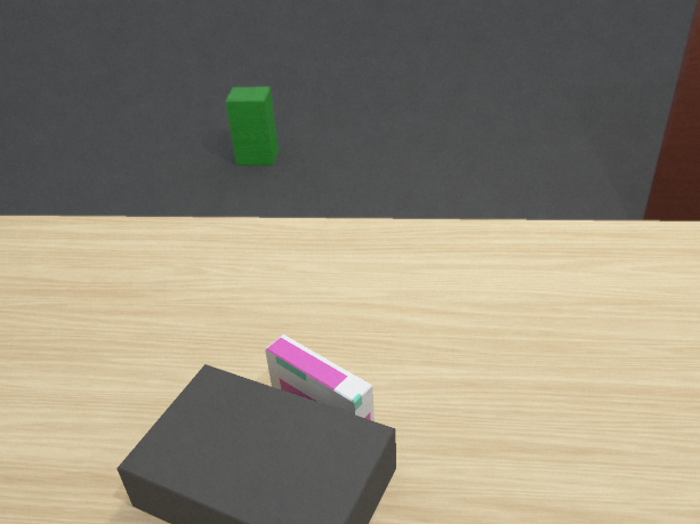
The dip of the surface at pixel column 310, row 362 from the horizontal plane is 0°.
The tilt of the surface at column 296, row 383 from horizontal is 90°.
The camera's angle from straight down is 52°.
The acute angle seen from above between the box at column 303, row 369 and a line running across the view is 40°.
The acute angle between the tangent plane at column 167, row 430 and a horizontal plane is 0°.
